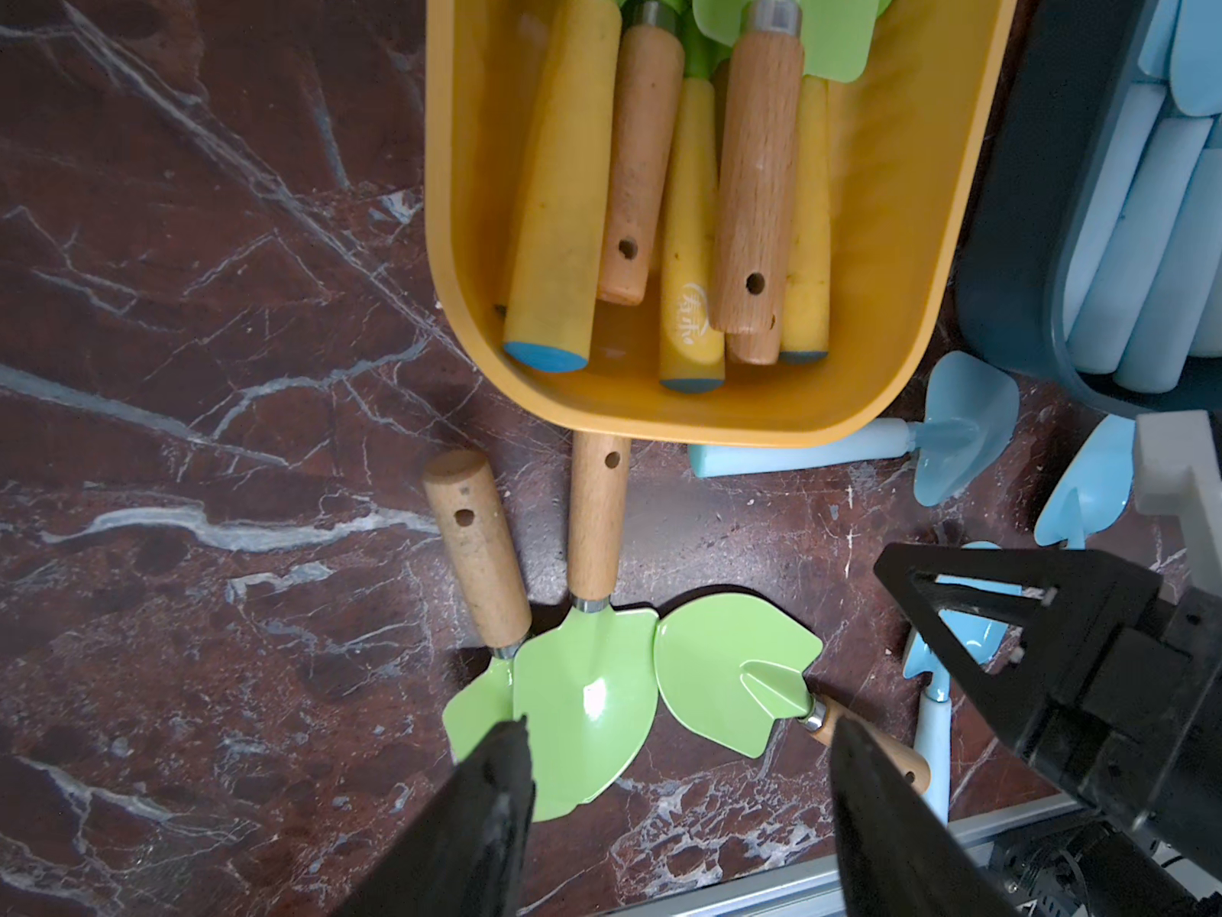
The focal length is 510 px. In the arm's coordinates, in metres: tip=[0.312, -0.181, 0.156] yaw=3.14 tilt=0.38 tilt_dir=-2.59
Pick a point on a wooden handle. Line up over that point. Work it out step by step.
Wooden handle: pixel (458, 482)
Going straight down, the gripper lands at: (582, 509)
Offset right in the image ≈ -0.042 m
Offset up in the image ≈ 0.019 m
Image right, in the arm's axes = (cos(yaw), sin(yaw)) = (cos(3.14), sin(3.14)) = (-1.000, 0.002)
Image up, in the arm's axes = (-sin(yaw), cos(yaw)) = (-0.002, -1.000)
Move = offset right × image right + offset up × image up = -0.042 × (-1.000, 0.002) + 0.019 × (-0.002, -1.000) = (0.042, -0.019) m
Target = tip + move = (0.312, -0.181) + (0.042, -0.019) = (0.354, -0.200) m
Length of the move = √(0.042² + (-0.019)²) = 0.046 m
Lined up to begin with (within 0.02 m)? 0.046 ≥ 0.02, so no
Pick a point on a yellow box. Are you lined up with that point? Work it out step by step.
Yellow box: pixel (911, 112)
Going straight down, the gripper lands at: (582, 509)
Offset right in the image ≈ 0.128 m
Offset up in the image ≈ 0.137 m
Image right, in the arm's axes = (cos(yaw), sin(yaw)) = (cos(3.14), sin(3.14)) = (-1.000, 0.002)
Image up, in the arm's axes = (-sin(yaw), cos(yaw)) = (-0.002, -1.000)
Move = offset right × image right + offset up × image up = 0.128 × (-1.000, 0.002) + 0.137 × (-0.002, -1.000) = (-0.128, -0.137) m
Target = tip + move = (0.312, -0.181) + (-0.128, -0.137) = (0.184, -0.318) m
Length of the move = √((-0.128)² + (-0.137)²) = 0.187 m
Lined up (within 0.02 m)? 0.187 ≥ 0.02, so no
